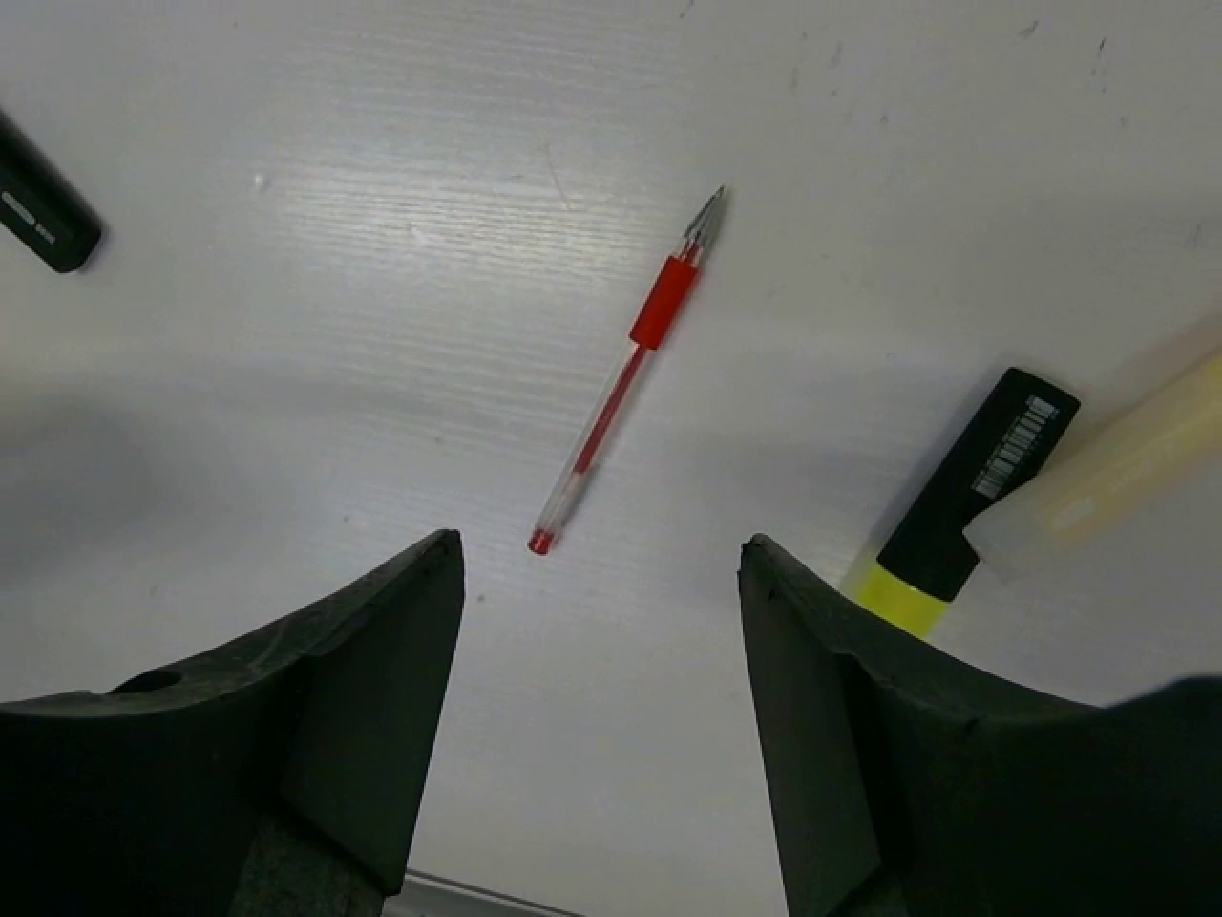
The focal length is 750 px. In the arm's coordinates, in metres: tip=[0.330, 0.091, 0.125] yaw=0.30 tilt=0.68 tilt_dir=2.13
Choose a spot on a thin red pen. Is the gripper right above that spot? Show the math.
Thin red pen: at (684, 262)
Where the gripper would land: (678, 440)
Error right in the picture ≈ 0.002 m
Error up in the picture ≈ 0.058 m
Picture right, in the arm's axes = (cos(yaw), sin(yaw)) = (cos(0.30), sin(0.30)) = (0.955, 0.296)
Picture up, in the arm's axes = (-sin(yaw), cos(yaw)) = (-0.296, 0.955)
Move = error right * picture right + error up * picture up = 0.002 * (0.955, 0.296) + 0.058 * (-0.296, 0.955) = (-0.015, 0.056) m
New position = tip + move = (0.330, 0.091) + (-0.015, 0.056) = (0.315, 0.147) m
Distance to move = sqrt((-0.015)^2 + 0.056^2) = 0.058 m
Lined up (within 0.02 m)? 0.058 >= 0.02, so no
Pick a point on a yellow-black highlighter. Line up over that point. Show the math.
Yellow-black highlighter: at (927, 558)
Where the gripper would land: (678, 440)
Error right in the picture ≈ 0.081 m
Error up in the picture ≈ -0.032 m
Picture right, in the arm's axes = (cos(yaw), sin(yaw)) = (cos(0.30), sin(0.30)) = (0.955, 0.296)
Picture up, in the arm's axes = (-sin(yaw), cos(yaw)) = (-0.296, 0.955)
Move = error right * picture right + error up * picture up = 0.081 * (0.955, 0.296) + (-0.032) * (-0.296, 0.955) = (0.087, -0.007) m
New position = tip + move = (0.330, 0.091) + (0.087, -0.007) = (0.417, 0.084) m
Distance to move = sqrt(0.087^2 + (-0.007)^2) = 0.087 m
Lined up already (within 0.02 m)? 0.087 >= 0.02, so no
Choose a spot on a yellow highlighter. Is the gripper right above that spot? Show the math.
Yellow highlighter: at (1169, 434)
Where the gripper would land: (678, 440)
Error right in the picture ≈ 0.141 m
Error up in the picture ≈ 0.011 m
Picture right, in the arm's axes = (cos(yaw), sin(yaw)) = (cos(0.30), sin(0.30)) = (0.955, 0.296)
Picture up, in the arm's axes = (-sin(yaw), cos(yaw)) = (-0.296, 0.955)
Move = error right * picture right + error up * picture up = 0.141 * (0.955, 0.296) + 0.011 * (-0.296, 0.955) = (0.131, 0.052) m
New position = tip + move = (0.330, 0.091) + (0.131, 0.052) = (0.461, 0.143) m
Distance to move = sqrt(0.131^2 + 0.052^2) = 0.141 m
Lined up (within 0.02 m)? 0.141 >= 0.02, so no
